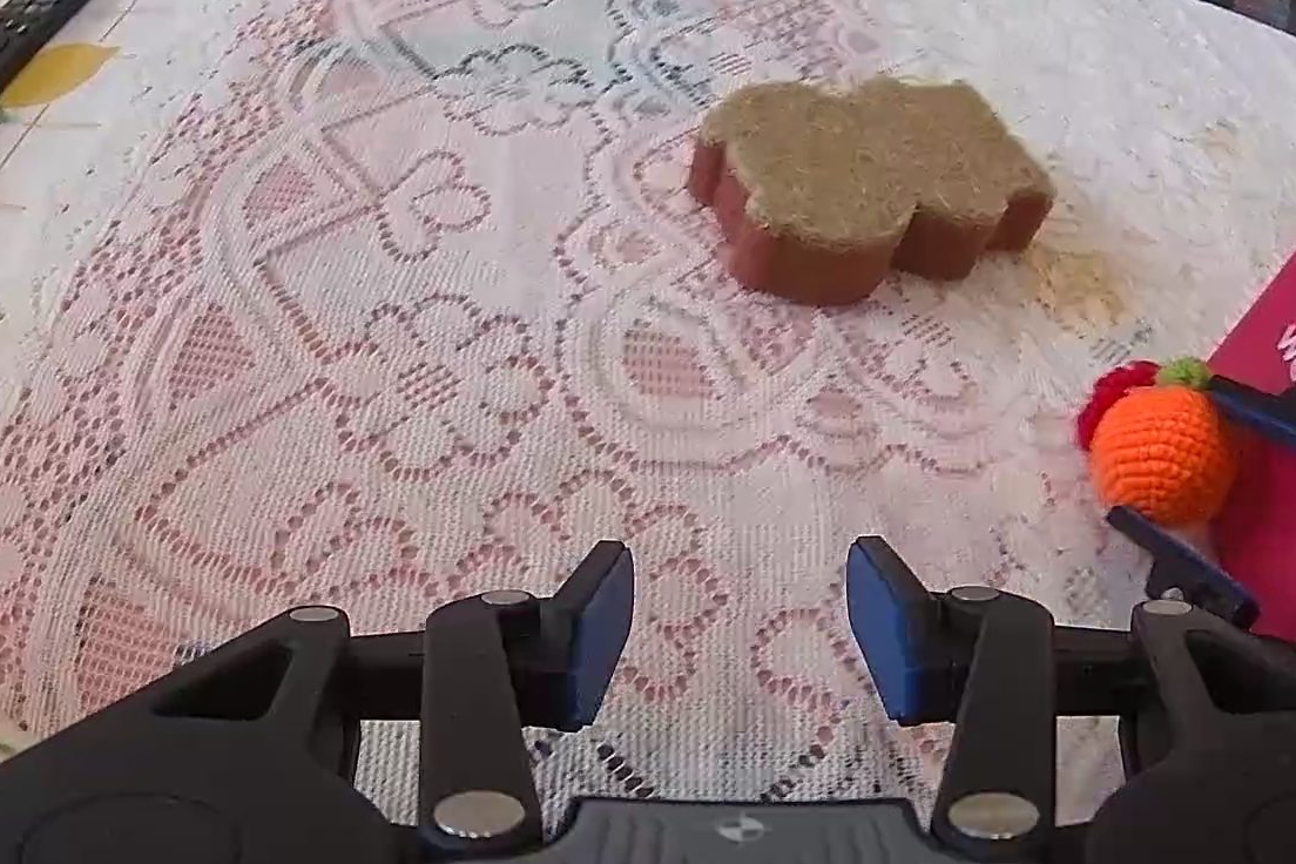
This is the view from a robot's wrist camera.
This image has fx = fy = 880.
[request] Which direction, left or right from the camera's perspective, does the black remote travel if someone pushes it directly toward the brown cloud-shaped sponge?
[reply] right
[request] Starting at the orange strawberry toy and applying the offset to the black remote twice, on which side of the black remote do you land, left or right?
[reply] left
[request] If a person described the brown cloud-shaped sponge as being to the left of the orange strawberry toy here, did they make an error?
[reply] no
[request] I want a half-size crop that excludes the part of the pale patterned cloth located at <399, 326>. Which half do I discard, left or right?
[reply] left
